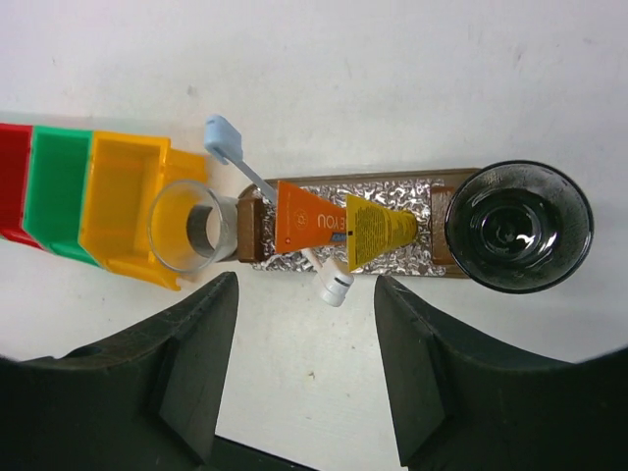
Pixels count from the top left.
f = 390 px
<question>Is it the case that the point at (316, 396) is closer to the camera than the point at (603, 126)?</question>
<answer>No.</answer>
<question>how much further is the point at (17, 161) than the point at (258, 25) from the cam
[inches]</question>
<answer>5.2 inches.</answer>
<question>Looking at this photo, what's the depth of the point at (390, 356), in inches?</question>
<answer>4.8 inches.</answer>
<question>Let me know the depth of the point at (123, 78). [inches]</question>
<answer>22.0 inches.</answer>
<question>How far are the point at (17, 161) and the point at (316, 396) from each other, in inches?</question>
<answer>22.8 inches.</answer>
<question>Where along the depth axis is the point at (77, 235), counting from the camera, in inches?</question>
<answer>22.9 inches.</answer>
